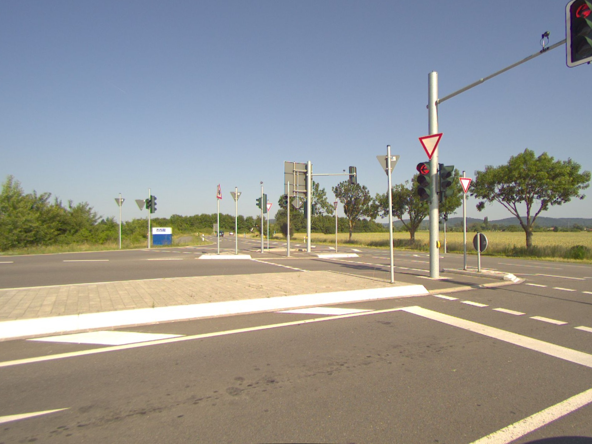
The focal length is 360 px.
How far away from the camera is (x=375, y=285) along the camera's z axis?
26.2 ft

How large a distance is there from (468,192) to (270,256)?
26.6 metres

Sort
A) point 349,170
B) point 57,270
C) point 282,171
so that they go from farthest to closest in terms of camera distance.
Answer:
1. point 349,170
2. point 282,171
3. point 57,270

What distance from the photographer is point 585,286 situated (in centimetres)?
929

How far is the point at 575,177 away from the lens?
104ft

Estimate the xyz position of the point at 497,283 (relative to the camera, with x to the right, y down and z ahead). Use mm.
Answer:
(5282, 1555, 9481)

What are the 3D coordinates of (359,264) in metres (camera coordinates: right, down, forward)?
(2.50, 1.60, 14.25)

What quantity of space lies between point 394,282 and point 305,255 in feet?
34.5

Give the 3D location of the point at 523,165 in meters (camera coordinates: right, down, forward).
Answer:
(19.65, -4.70, 31.27)

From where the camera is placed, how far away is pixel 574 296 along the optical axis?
7734 millimetres

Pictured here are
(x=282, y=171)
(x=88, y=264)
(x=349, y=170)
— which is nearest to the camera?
(x=88, y=264)

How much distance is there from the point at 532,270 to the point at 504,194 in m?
28.6

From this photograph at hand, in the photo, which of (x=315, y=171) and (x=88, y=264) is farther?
(x=315, y=171)

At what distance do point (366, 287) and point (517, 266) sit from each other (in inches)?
386

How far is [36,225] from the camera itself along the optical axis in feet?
101

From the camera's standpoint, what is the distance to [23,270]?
10223mm

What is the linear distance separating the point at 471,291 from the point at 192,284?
630 centimetres

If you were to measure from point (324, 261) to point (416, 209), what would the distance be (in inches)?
1296

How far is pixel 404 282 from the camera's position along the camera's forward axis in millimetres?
8471

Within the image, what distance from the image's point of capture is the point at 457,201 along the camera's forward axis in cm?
4119

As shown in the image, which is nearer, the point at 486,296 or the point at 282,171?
the point at 486,296

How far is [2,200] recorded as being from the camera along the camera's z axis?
27.2 meters

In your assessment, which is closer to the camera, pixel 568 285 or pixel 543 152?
pixel 568 285
